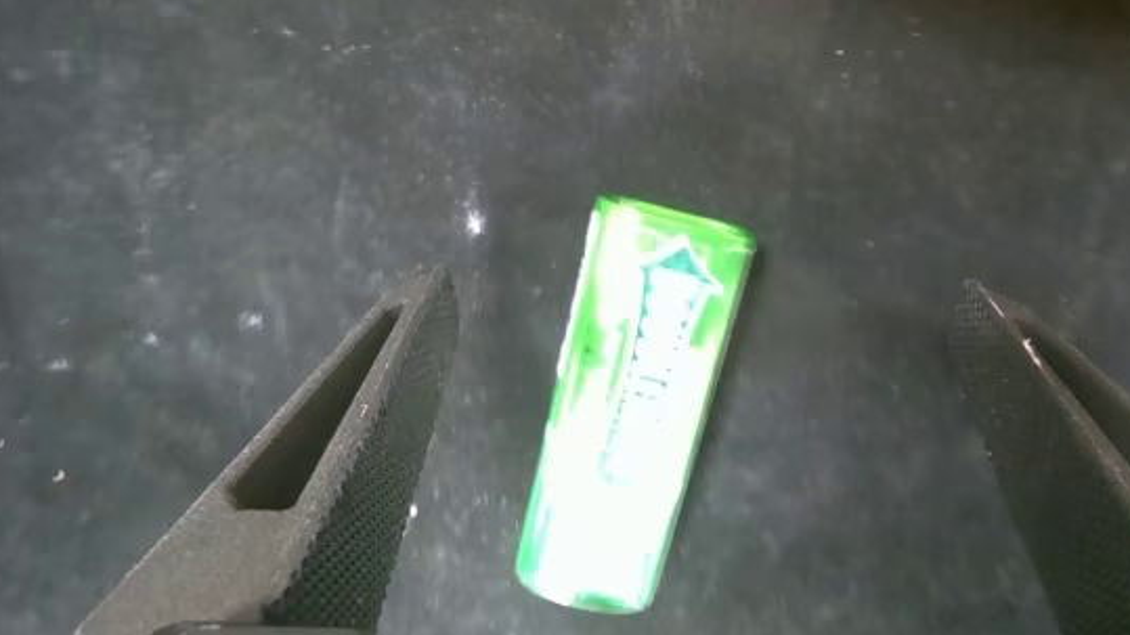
Before I pick it up, is the small green gum pack wider than 6 centimeters? Yes or no?

No

What's the depth of the small green gum pack in this frame, in cm?

The depth is 13.0 centimeters.

